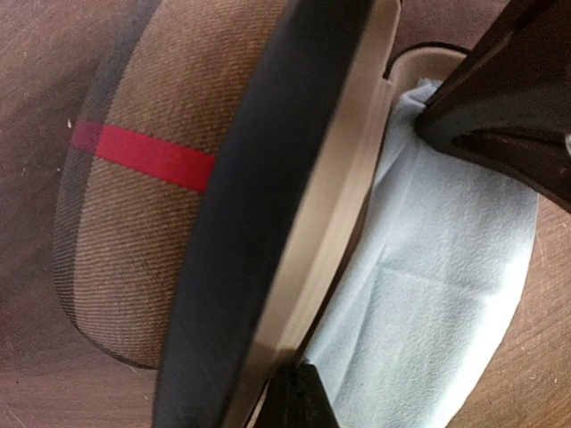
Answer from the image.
### Could you work out the distance between the surface at <59, 379> and the surface at <205, 29> in centimeters?
18.4

### how far away is the surface at <205, 29> from the camera in this shot
Report lengths in centimeters.
6.5

### Of the two, the surface at <59, 379> and the surface at <174, 105>, which is closest to the camera?
surface at <174, 105>

### Estimate the camera's range to the surface at <141, 388>. Report lengths in centimeters.
11.6

### Find the depth of the surface at <521, 316>. Report lengths in centimeters.
11.0

### Work out how far the surface at <282, 397> is from the camera's viewpoint. Report lengths in centimeters.
7.1

### Does the surface at <88, 259> fall at a range of less than 16 cm from the camera? (yes/no)
yes

